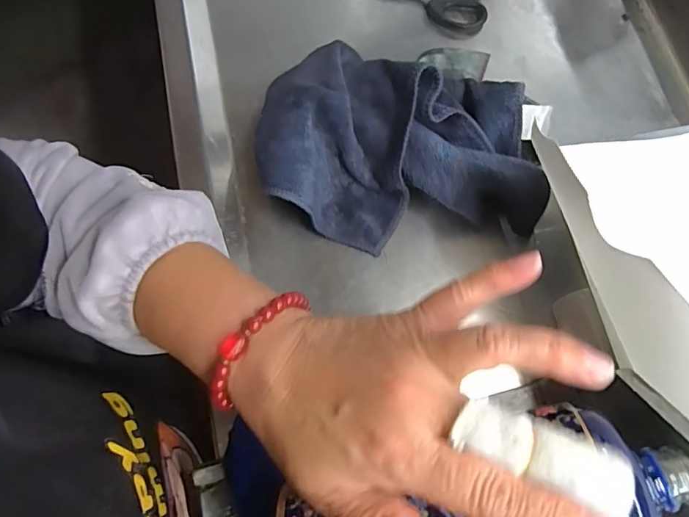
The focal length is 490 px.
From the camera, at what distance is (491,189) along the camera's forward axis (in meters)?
0.344

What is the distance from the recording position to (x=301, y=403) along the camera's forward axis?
8.08 inches

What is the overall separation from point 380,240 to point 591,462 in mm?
220

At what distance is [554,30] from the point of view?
0.453 meters

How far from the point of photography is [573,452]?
18.7 centimetres

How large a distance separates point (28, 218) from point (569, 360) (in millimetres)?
276

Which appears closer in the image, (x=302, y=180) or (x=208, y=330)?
(x=208, y=330)

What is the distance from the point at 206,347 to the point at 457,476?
0.125 m

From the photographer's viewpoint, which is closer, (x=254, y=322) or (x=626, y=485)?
(x=626, y=485)

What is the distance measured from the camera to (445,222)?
1.239 ft

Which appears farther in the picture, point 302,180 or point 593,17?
point 593,17

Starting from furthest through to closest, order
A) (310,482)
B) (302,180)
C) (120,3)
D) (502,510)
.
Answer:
(120,3) > (302,180) > (310,482) > (502,510)

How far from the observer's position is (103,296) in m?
0.256

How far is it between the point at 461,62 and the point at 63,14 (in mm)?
1254

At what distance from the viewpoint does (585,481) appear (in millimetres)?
183

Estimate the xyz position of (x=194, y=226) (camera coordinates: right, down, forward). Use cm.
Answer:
(-8.6, -1.8, 28.4)

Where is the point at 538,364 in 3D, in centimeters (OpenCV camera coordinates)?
(7.6, 4.1, 18.8)

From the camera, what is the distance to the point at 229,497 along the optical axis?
307mm

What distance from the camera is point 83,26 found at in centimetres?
125.6

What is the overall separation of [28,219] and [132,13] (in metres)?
1.140

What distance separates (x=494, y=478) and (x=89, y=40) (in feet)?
4.685

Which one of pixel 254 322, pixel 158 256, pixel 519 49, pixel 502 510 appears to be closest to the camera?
pixel 502 510

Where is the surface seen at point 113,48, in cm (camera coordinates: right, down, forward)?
(-57.7, -52.4, 124.1)
